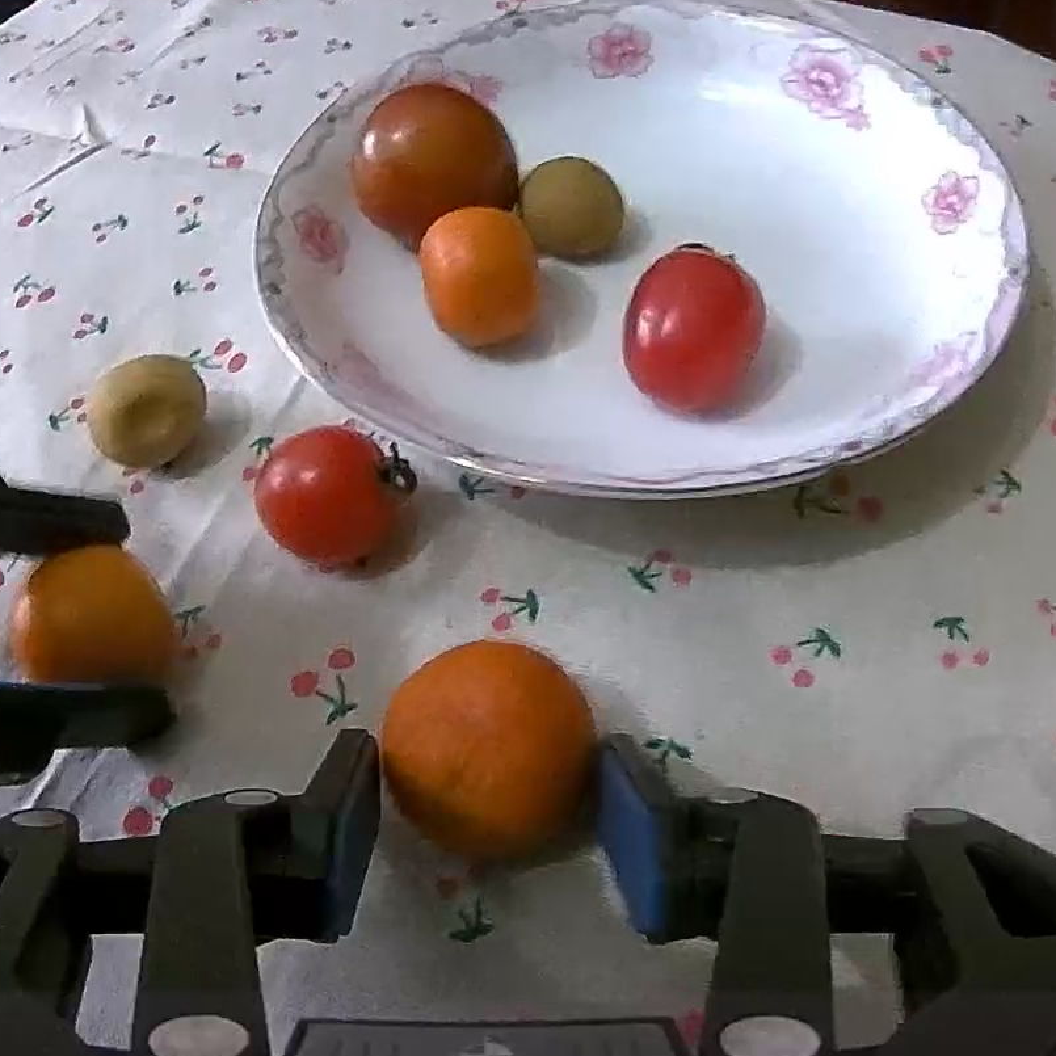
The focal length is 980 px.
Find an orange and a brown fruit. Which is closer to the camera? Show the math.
Orange: pixel (92, 617), depth ≈ 17.7 cm
Brown fruit: pixel (147, 411), depth ≈ 21.4 cm
Depths: 17.7 < 21.4
Answer: orange
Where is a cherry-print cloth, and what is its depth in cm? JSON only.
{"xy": [1010, 621], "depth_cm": 17.7}
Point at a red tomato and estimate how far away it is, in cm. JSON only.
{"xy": [328, 496], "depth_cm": 19.0}
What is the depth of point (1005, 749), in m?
0.163
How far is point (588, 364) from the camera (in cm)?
22.1
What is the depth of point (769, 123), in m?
0.255
